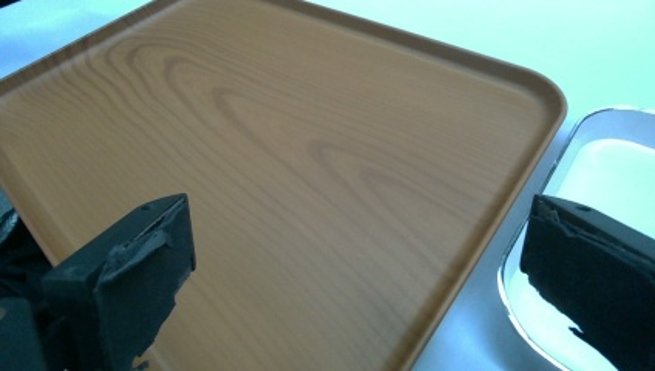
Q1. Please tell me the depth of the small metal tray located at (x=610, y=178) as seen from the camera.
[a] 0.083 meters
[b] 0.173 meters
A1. [b]

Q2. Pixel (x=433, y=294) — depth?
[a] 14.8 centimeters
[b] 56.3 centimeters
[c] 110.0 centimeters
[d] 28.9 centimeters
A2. [a]

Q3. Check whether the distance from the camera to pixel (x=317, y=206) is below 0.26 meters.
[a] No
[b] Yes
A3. [b]

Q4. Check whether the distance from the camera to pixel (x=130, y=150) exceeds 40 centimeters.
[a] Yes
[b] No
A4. [b]

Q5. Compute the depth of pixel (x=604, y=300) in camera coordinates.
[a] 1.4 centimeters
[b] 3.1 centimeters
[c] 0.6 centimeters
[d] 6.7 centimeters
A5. [d]

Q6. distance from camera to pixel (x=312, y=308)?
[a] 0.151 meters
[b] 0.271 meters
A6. [a]

